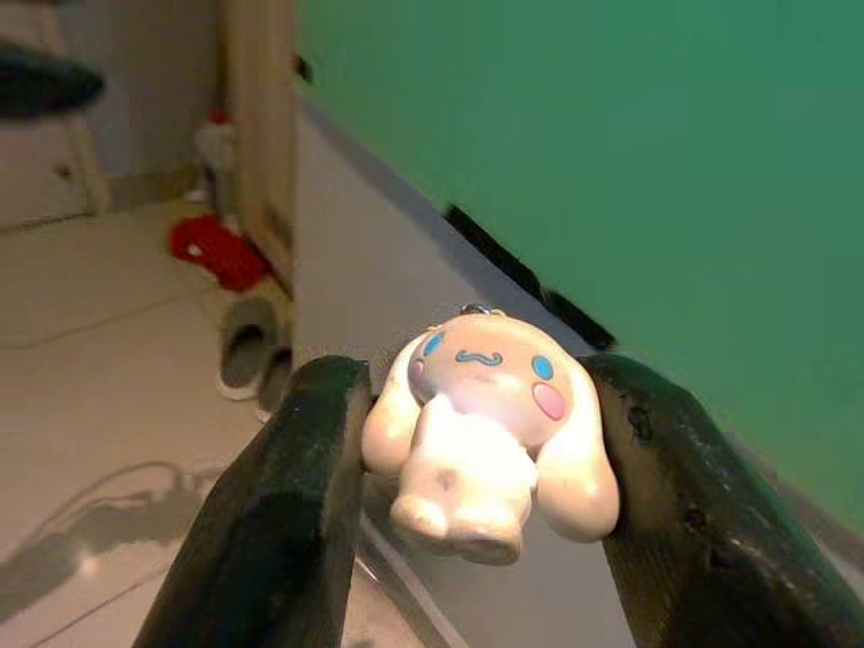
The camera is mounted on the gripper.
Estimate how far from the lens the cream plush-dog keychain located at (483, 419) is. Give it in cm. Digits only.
7.7

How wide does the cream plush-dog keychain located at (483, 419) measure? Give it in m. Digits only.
0.037

